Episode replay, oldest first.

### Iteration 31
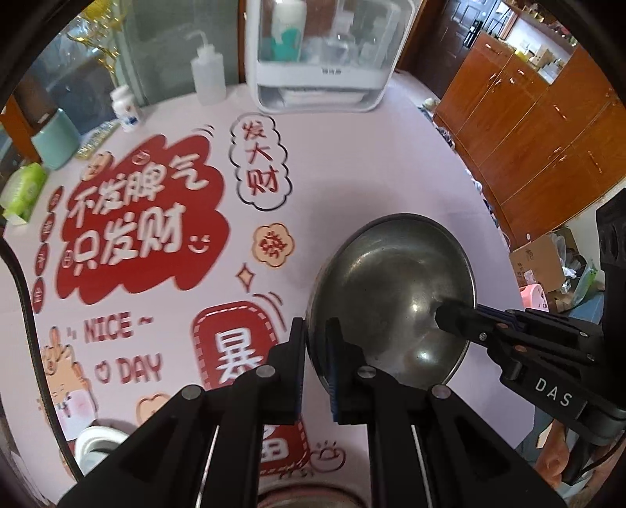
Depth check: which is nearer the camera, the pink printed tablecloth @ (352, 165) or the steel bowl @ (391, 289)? the steel bowl
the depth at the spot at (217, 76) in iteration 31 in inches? 12.6 inches
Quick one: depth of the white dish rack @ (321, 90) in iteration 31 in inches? 13.0 inches

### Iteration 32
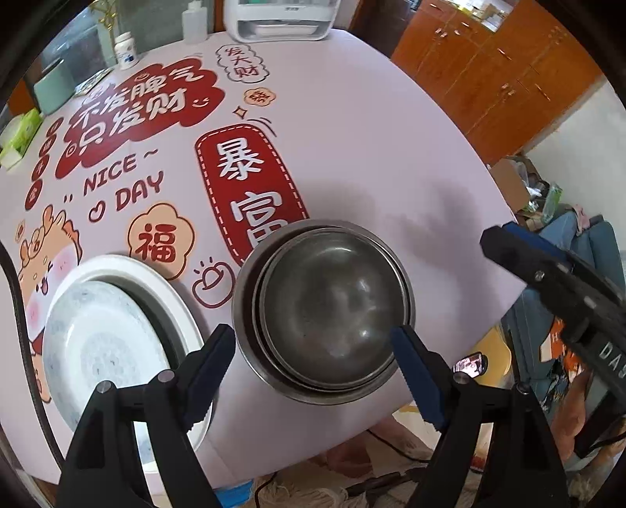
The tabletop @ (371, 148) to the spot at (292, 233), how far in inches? 8.5 inches
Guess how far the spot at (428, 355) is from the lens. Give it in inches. 3.3 inches
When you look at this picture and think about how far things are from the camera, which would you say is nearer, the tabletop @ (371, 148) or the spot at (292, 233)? the spot at (292, 233)

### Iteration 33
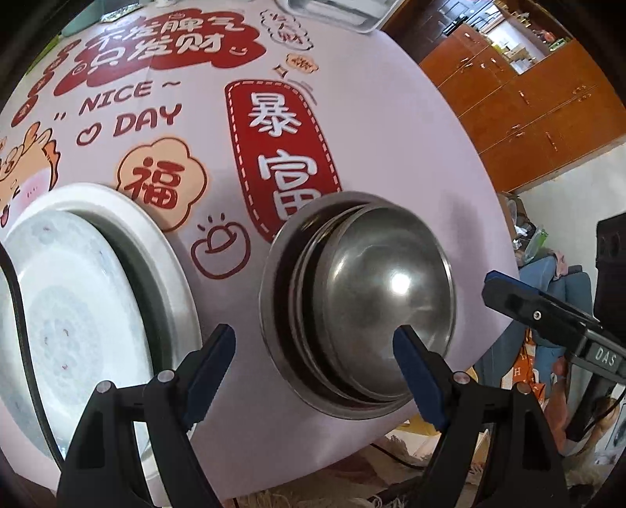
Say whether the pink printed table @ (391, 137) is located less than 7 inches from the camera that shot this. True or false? false
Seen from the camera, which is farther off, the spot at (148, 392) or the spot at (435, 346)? the spot at (435, 346)

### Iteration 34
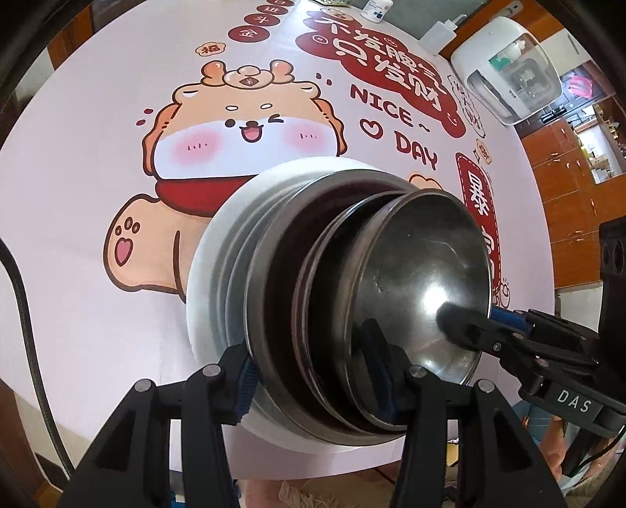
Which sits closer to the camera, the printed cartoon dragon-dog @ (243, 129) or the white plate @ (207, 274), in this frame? the white plate
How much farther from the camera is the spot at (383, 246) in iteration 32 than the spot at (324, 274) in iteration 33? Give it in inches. 2.8 inches

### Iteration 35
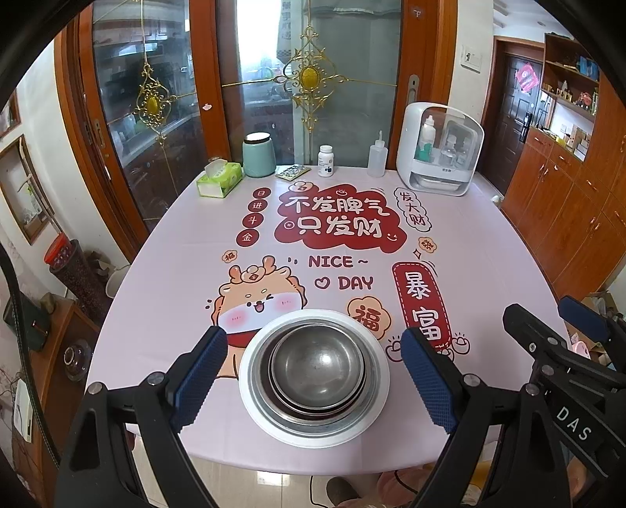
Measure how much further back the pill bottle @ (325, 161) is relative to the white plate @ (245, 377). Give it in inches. 15.5 inches
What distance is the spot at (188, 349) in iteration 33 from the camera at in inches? 4.9 inches
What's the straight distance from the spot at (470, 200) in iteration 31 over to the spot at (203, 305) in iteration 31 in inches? 18.5 inches
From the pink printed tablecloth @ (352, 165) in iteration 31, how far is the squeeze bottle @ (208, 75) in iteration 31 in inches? 12.7 inches
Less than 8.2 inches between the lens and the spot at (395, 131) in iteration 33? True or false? false
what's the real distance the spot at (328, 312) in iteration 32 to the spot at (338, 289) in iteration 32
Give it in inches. 0.7 inches
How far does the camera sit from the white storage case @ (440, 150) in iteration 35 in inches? 24.7 inches
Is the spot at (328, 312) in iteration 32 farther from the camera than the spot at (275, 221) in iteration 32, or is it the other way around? the spot at (275, 221) in iteration 32
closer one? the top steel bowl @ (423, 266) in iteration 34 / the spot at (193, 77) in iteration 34 the top steel bowl @ (423, 266) in iteration 34
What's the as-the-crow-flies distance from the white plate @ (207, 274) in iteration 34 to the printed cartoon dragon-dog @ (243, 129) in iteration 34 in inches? 4.9 inches
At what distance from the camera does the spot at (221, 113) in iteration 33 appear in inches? 7.4 inches
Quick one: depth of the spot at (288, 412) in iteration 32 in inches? 7.7 inches
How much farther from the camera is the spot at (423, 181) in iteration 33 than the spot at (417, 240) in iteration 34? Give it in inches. 5.9 inches
